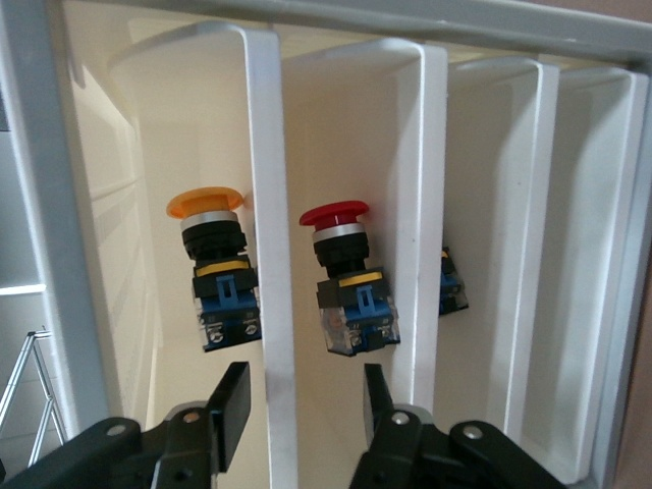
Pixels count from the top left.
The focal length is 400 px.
Quick sanity check: the drawer seen at column 267, row 153 more than 26 centimetres out from the camera?
A) No
B) Yes
Answer:
A)
Quick sanity check: the button seen at column 209, row 260 more than 40 centimetres out from the camera?
A) Yes
B) No
Answer:
B)
Quick sanity check: the point at column 619, row 431 more than 50 centimetres out from the camera?
A) No
B) Yes
Answer:
A)
Quick sanity check: the point at column 500, row 462 more than 5 centimetres out from the camera?
A) Yes
B) No
Answer:
A)
Quick sanity check: the point at column 567, row 47 more than 10 centimetres out from the camera?
A) Yes
B) No
Answer:
A)
Quick sanity check: the point at column 572, row 287 more than 60 centimetres out from the camera?
A) Yes
B) No
Answer:
B)
